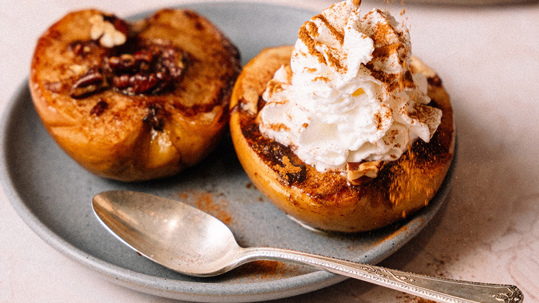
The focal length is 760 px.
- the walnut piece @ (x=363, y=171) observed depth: 9.9 inches
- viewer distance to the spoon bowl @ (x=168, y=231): 10.6 inches
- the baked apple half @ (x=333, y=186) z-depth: 10.1 inches
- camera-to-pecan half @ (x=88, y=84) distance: 11.1 inches
